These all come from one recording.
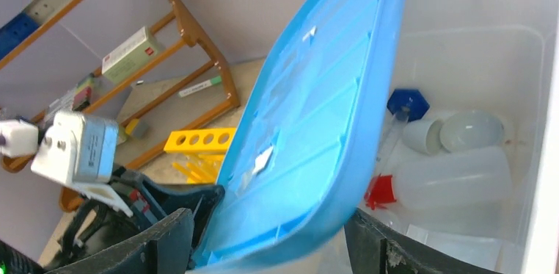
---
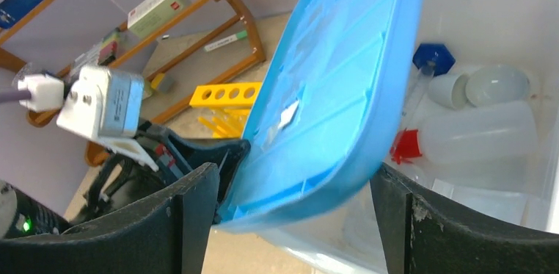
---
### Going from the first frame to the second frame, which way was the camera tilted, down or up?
down

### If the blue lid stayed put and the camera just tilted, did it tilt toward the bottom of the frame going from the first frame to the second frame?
yes

